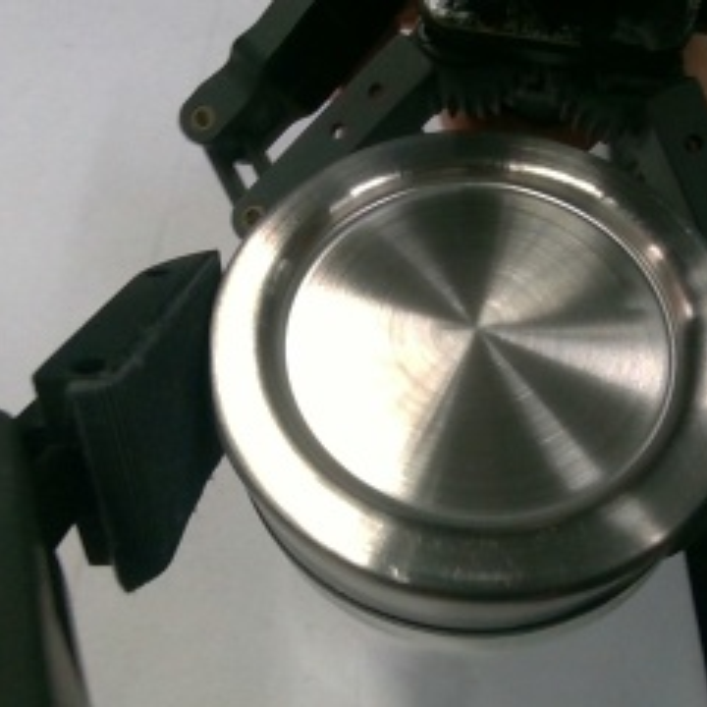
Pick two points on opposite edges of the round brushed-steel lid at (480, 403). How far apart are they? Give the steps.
Physical size ≈ 6.7 cm
Edge pixels: (480, 136), (480, 628)
Size in the image = 628 - 136 = 492 px
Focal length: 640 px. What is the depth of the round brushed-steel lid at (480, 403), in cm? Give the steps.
Depth = focal length × physical size / size in the image = 640 × 6.7 / 492 = 8.7 cm
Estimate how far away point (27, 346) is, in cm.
24.4
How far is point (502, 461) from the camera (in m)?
0.08
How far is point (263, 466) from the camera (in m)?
0.08
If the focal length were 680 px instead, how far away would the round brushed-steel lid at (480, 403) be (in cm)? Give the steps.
Depth = focal length × physical size / size in the image = 680 × 6.7 / 492 = 9.3 cm
